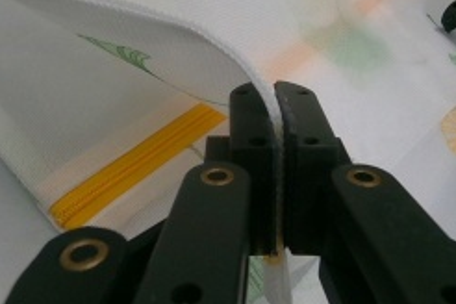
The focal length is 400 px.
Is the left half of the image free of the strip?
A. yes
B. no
B.
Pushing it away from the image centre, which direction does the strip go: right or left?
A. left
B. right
A.
